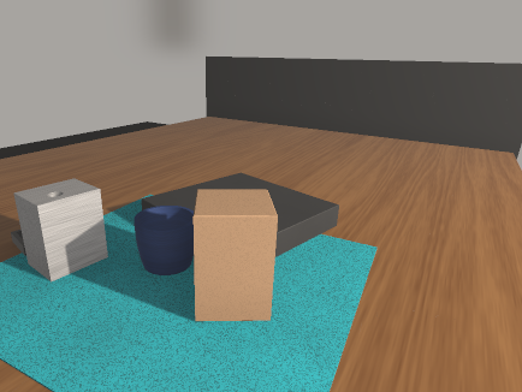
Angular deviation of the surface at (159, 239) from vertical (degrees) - 1°
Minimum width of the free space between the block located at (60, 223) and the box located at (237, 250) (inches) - 4.4 inches
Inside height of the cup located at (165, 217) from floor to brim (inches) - 1.9 inches
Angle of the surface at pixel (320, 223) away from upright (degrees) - 0°
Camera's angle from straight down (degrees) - 69°
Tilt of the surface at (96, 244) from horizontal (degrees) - 90°
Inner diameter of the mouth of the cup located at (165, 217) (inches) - 2.2 inches
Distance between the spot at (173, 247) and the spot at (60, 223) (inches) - 4.3 inches
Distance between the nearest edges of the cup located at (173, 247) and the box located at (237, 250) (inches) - 0.7 inches
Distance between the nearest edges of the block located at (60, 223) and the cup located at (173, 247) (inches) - 1.4 inches
